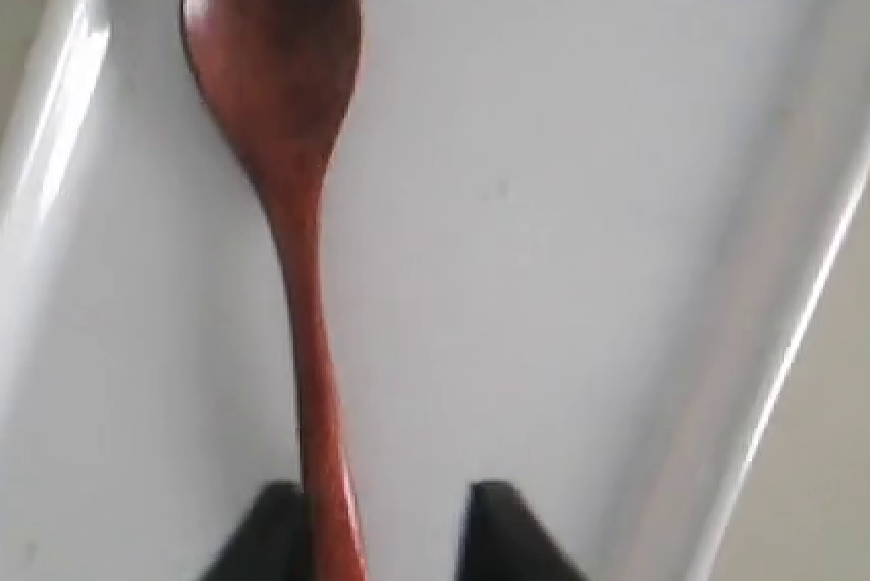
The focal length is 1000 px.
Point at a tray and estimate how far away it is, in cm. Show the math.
Position in the image: (604, 147)
Edges: (21, 98), (795, 353)
Apparent span = sqrt((795 - 21)**2 + (353 - 98)**2) = 815 px
True span ~ 20.0 cm
Distance = focal length * true span / apparent span = 1000 * 20.0 / 815 = 24.5 cm
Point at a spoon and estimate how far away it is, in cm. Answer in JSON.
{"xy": [294, 208], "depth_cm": 24.0}
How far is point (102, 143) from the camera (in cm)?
24.5
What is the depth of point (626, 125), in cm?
25.2
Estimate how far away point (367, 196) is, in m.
0.250
